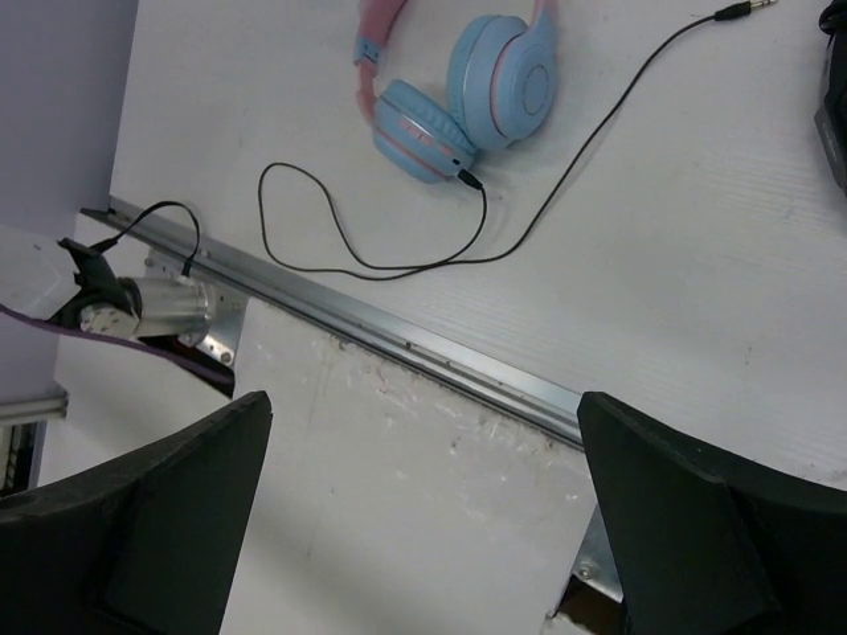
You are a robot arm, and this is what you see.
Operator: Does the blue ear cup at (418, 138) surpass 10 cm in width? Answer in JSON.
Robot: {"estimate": false}
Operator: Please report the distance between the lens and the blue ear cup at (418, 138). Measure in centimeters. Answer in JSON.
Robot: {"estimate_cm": 37.6}
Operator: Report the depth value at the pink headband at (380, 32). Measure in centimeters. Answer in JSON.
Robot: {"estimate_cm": 46.3}
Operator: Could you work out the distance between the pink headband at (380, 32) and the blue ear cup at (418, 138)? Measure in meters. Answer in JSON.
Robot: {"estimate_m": 0.157}
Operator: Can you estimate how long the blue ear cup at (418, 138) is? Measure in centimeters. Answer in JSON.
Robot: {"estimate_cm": 7.9}
